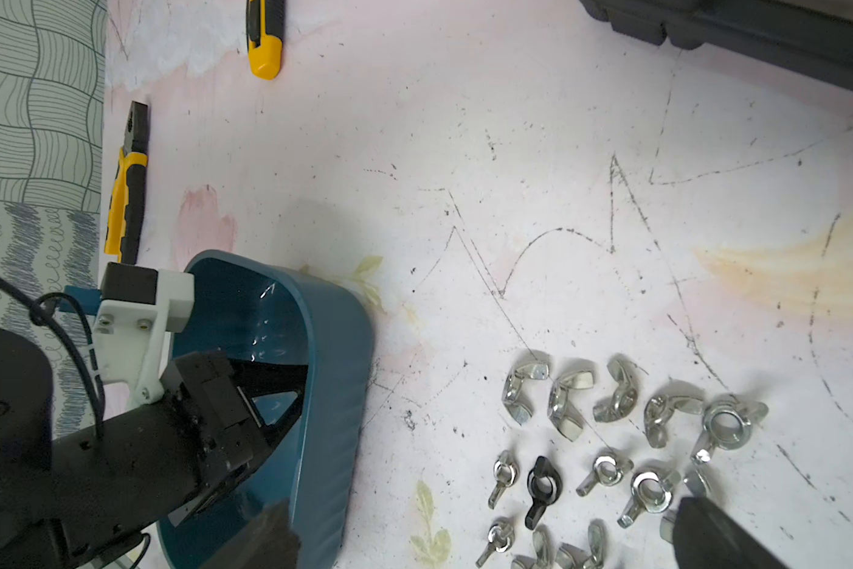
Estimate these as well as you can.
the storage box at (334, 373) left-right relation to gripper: Left
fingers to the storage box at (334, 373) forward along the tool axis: 15.0 centimetres
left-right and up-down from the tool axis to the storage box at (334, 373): Left: 9.7 centimetres / down: 7.6 centimetres
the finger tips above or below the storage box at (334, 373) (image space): Below
